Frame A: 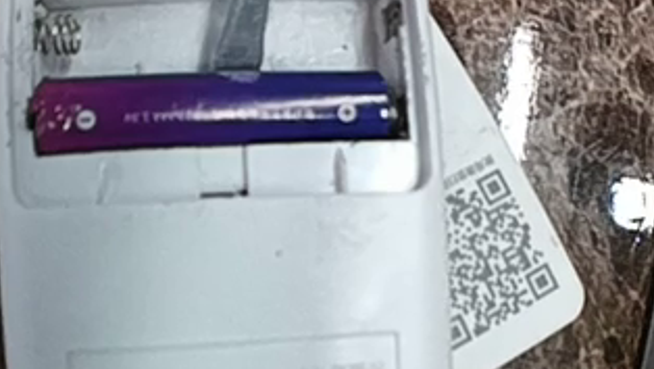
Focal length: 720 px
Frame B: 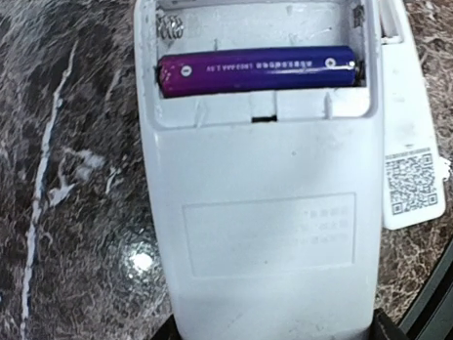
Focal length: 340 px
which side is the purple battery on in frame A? left
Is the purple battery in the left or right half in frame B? right
